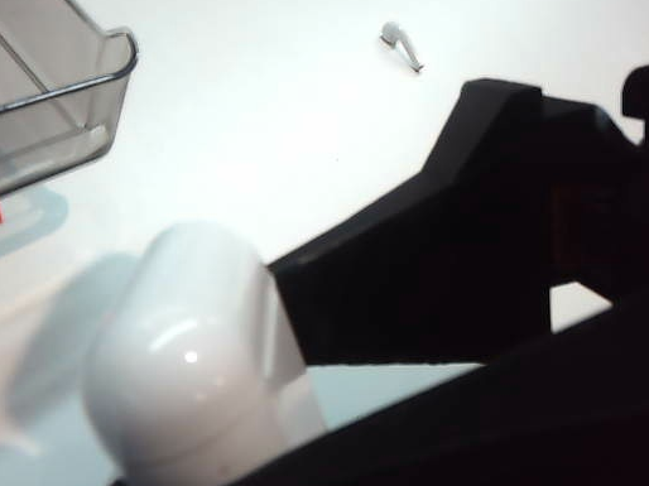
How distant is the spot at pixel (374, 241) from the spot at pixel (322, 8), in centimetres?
approx. 34.8 cm
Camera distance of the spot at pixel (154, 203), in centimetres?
approx. 26.0 cm
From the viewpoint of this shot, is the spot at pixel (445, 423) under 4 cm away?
no
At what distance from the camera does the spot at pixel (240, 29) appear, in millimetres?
approx. 358 mm
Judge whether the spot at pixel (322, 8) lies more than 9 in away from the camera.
yes
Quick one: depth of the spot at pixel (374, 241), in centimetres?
approx. 10.6 cm
